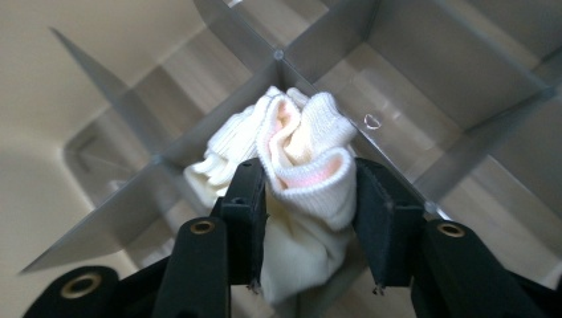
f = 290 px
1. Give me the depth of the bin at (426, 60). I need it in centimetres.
Approximately 13.5 centimetres.
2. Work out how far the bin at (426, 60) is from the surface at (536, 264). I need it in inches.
4.2 inches
